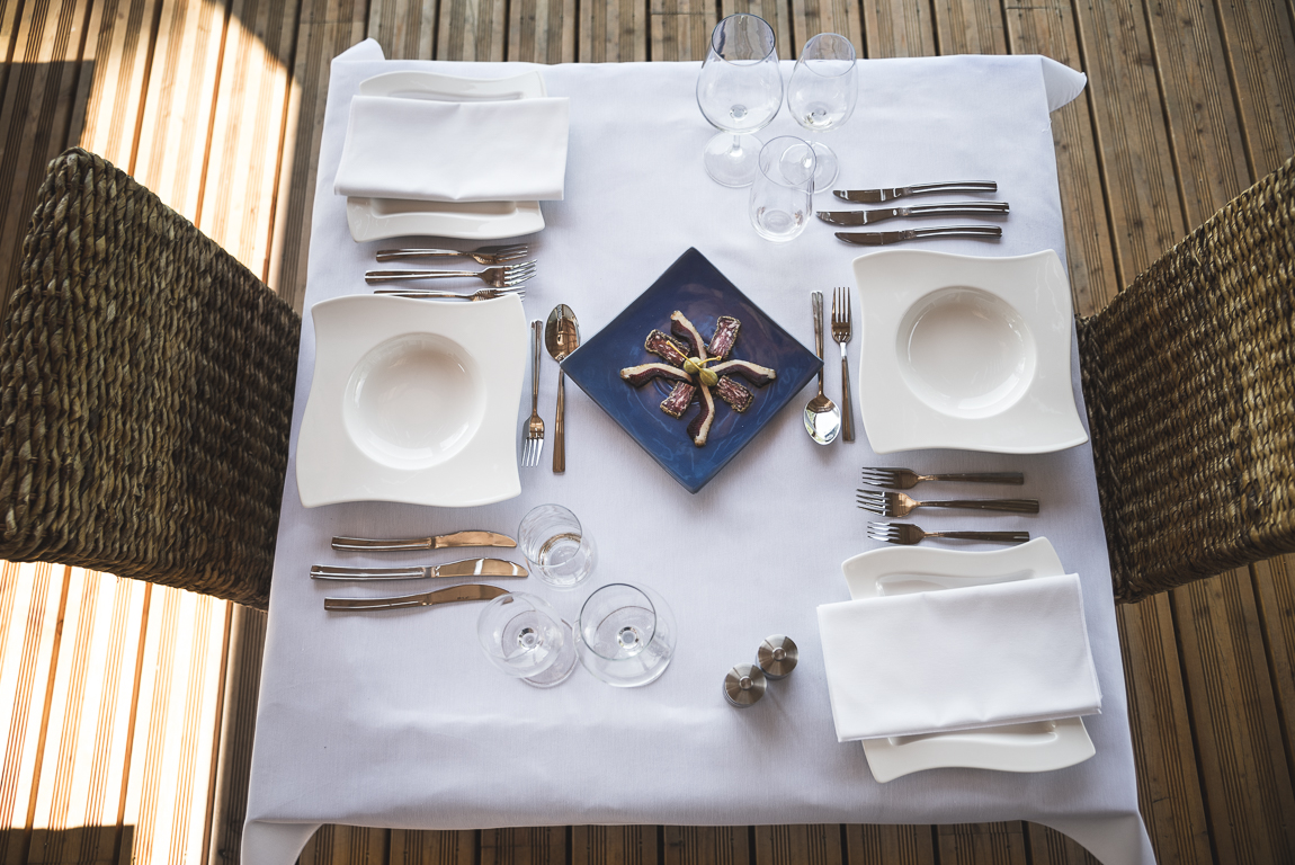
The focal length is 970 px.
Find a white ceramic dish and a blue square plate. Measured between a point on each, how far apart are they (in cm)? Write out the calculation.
White ceramic dish: at (965, 742), depth ≈ 95.9 cm
Blue square plate: at (645, 401), depth ≈ 107.7 cm
Gap across the image ≈ 46.5 cm
Depth gap = 107.7 − 95.9 = 11.8 cm
Total distance = √(gap across the image² + depth gap²) = √(46.5² + 11.8²) = 48.0 cm
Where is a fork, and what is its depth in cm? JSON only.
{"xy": [909, 504], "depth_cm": 105.0}
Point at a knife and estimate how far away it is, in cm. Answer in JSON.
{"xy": [420, 571], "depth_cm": 103.9}
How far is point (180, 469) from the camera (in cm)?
101.1
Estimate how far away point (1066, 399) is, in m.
1.044
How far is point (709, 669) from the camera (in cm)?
100.8
